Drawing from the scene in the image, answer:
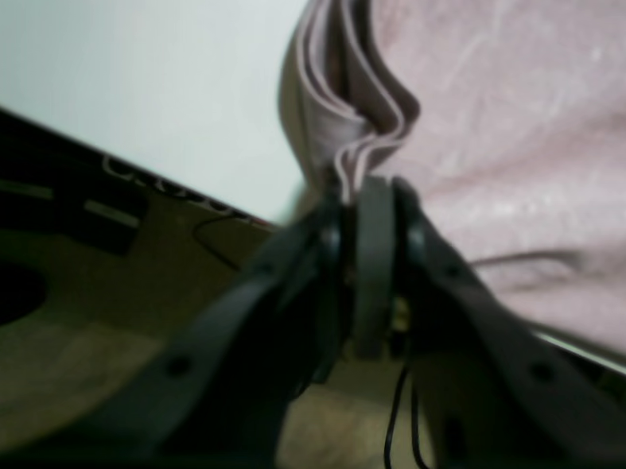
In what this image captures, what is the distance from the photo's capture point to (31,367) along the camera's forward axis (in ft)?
2.576

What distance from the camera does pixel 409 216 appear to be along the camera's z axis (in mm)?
98

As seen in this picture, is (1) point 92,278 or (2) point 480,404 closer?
(2) point 480,404

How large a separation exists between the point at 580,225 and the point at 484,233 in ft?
0.137

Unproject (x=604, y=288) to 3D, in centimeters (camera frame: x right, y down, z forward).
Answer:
(12.3, 2.3, 17.0)

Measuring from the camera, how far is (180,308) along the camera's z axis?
31.03 inches

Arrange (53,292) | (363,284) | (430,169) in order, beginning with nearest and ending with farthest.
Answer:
(363,284) → (430,169) → (53,292)

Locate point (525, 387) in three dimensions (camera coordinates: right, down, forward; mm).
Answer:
(30, 22, 58)

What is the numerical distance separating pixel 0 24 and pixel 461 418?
0.140m

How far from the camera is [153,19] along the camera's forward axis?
119mm

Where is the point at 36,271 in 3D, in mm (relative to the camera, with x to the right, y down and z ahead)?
(-441, 60, 746)

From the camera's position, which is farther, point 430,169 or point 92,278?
point 92,278

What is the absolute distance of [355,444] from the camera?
0.951 metres

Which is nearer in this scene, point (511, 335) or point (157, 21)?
point (511, 335)

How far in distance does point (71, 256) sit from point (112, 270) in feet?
0.214

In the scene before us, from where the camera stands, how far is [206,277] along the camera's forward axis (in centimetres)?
79.0

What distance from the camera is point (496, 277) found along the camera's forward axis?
0.151 metres

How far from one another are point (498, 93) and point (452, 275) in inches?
3.62

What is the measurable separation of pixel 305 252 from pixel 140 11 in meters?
0.080

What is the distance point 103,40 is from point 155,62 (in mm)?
13

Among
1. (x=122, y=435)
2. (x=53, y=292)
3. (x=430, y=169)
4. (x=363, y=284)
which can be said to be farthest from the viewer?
(x=53, y=292)

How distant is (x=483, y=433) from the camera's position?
2.64 inches

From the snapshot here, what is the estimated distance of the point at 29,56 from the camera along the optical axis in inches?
4.64
